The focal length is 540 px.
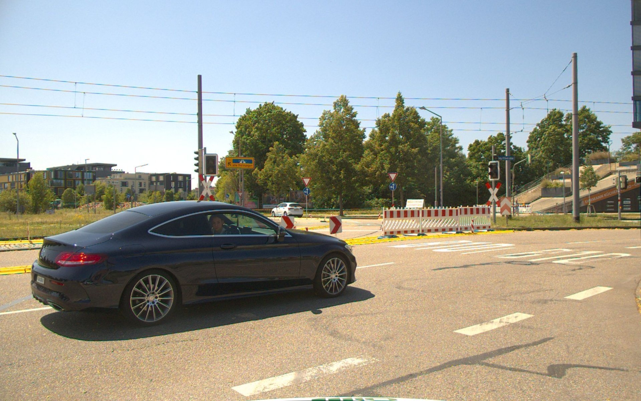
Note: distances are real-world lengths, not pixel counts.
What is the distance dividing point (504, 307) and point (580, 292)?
6.29ft

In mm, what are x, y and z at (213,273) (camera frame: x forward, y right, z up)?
(6751, -1400, -908)

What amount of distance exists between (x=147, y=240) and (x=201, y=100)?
28586 mm

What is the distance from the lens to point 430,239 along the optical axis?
61.9 ft

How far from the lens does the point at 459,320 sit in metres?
6.72

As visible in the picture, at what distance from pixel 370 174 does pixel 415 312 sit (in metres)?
48.7

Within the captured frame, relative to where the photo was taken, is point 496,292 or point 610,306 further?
point 496,292

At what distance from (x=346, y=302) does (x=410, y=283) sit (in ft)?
6.49

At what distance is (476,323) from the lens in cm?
649

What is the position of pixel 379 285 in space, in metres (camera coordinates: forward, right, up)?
(9.10, 0.91, -1.43)

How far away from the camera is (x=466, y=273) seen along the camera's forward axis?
10.6m

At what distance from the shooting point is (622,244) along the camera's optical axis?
1734 cm

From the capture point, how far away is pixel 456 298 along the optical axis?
802 centimetres

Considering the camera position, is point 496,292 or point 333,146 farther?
point 333,146

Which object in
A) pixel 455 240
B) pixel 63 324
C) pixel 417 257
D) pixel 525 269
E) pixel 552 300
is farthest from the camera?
pixel 455 240

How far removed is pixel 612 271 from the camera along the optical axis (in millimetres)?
10872

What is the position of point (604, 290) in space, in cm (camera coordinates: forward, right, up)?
(867, 449, -143)

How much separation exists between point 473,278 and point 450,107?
25.3 meters

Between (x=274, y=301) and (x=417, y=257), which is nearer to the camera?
(x=274, y=301)

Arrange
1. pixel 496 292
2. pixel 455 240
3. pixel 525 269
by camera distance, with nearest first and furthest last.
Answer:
pixel 496 292, pixel 525 269, pixel 455 240

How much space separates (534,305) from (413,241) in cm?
1061

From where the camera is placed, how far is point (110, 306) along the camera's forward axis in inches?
238

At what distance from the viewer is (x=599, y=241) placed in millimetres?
18286
